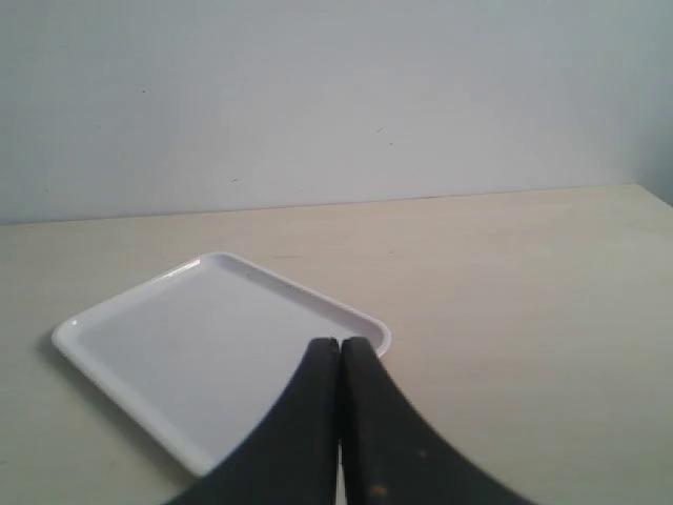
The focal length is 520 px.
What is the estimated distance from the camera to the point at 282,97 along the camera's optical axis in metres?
0.64

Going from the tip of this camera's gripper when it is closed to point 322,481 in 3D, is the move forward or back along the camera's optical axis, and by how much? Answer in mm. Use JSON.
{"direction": "back", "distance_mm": 55}

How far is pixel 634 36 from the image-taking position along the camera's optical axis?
0.64m

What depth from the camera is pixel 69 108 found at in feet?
2.06

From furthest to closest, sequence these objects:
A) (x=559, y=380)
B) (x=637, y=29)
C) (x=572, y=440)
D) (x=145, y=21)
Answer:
(x=637, y=29) > (x=145, y=21) > (x=559, y=380) > (x=572, y=440)

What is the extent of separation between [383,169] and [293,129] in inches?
5.22

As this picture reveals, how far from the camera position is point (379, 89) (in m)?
0.65

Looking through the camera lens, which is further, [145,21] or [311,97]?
[311,97]

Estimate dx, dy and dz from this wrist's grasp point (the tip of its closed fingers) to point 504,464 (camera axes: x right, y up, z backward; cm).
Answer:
(10.8, -11.6, -21.8)

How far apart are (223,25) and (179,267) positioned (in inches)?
10.95

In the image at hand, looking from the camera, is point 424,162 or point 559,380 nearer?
point 559,380

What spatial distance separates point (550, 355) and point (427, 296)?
12.4 cm

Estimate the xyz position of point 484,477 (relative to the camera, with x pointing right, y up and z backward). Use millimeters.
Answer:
(19, -31, -67)

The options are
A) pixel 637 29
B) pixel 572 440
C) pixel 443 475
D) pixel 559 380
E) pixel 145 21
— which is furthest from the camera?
pixel 637 29

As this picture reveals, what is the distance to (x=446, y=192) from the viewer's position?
729mm

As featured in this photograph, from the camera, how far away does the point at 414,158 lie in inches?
27.48

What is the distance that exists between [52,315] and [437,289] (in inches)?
14.97

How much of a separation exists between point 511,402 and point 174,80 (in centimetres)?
50.3

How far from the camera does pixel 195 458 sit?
347 mm

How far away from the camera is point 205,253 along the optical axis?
0.61 m

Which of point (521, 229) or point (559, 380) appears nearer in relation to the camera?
point (559, 380)

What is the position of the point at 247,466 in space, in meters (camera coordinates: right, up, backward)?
(-0.012, -0.031, -0.069)

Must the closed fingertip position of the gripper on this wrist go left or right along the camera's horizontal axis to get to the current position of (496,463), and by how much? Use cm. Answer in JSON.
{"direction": "right", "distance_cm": 10.3}

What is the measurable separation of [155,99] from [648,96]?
62.5 centimetres

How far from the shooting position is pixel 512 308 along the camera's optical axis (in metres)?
0.49

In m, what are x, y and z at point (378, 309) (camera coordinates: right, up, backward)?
(0.041, -0.074, -0.491)

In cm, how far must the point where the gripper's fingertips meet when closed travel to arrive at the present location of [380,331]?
33.6
